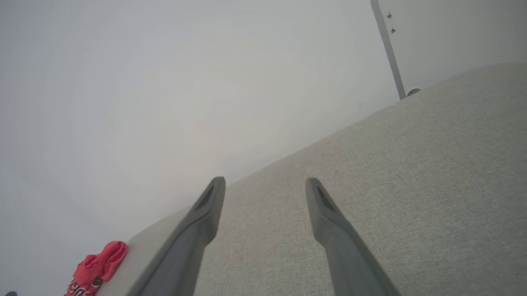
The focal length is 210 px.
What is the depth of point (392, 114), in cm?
36.5
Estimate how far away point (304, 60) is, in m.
0.513
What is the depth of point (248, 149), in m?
0.647
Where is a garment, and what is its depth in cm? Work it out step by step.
Pixel: (97, 267)
Opposite edges: (85, 259), (106, 281)
Size in the image = √((106 − 85)² + (281 − 259)²) = 30 px
Physical size ≈ 7.2 cm
Depth = focal length × physical size ÷ size in the image = 210 × 7.2 ÷ 30 = 50.4 cm
